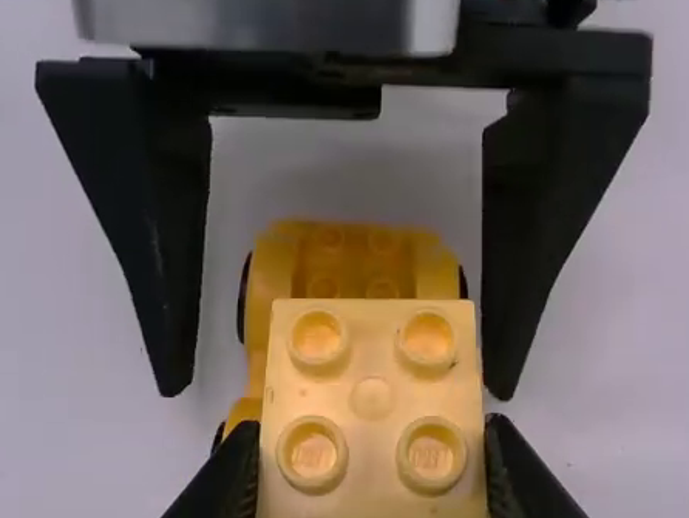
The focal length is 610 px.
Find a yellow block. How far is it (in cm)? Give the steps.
Position in the image: (373, 503)
Edges: (261, 447), (482, 447)
Size in the image = 482 - 261 = 221 px
Real size ≈ 3.1 cm
Distance from the camera = focal length · real size / size in the image = 610 · 3.1 / 221 = 8.6 cm
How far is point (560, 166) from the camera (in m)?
0.12
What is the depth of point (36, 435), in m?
0.17
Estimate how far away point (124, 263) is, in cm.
13.3
